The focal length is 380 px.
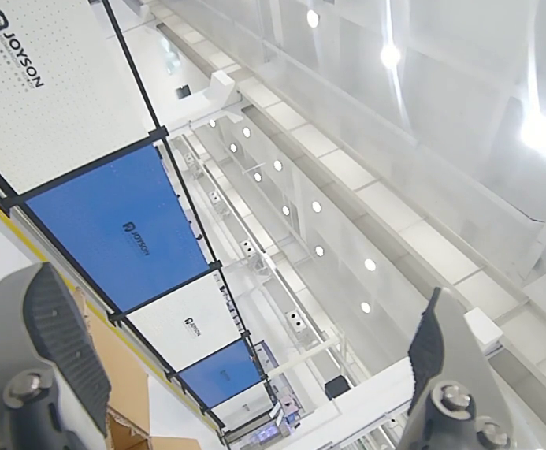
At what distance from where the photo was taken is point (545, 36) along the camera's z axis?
11.183 feet

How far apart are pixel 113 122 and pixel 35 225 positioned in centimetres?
85.8

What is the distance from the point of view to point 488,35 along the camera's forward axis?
3850mm

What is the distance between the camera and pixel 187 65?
826.8cm

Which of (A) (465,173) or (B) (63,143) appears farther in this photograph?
(A) (465,173)

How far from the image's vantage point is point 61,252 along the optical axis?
2537mm

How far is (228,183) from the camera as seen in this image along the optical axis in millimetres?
8004

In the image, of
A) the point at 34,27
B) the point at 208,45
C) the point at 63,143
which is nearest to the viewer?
the point at 34,27

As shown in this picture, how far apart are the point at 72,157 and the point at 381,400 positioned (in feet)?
15.808

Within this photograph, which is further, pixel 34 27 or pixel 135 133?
pixel 135 133

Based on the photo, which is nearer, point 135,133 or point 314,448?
point 135,133

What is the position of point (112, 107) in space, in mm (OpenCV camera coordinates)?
(-976, -716, 2310)

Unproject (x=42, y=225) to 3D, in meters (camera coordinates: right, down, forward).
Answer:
(-1.540, -0.005, 2.409)

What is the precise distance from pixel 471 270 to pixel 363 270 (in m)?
1.718

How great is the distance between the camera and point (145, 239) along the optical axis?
9.338 ft

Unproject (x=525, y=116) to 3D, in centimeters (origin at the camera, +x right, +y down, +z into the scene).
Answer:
(245.9, -105.8, 390.2)

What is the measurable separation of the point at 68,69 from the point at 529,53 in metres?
3.777

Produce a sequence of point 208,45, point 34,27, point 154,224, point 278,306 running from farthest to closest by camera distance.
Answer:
point 208,45 → point 278,306 → point 154,224 → point 34,27

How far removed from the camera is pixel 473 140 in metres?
4.582

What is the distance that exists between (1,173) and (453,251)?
5256 mm

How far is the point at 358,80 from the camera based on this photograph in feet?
19.085

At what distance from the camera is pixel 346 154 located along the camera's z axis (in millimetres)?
6769

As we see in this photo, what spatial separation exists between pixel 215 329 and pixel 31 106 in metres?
2.498
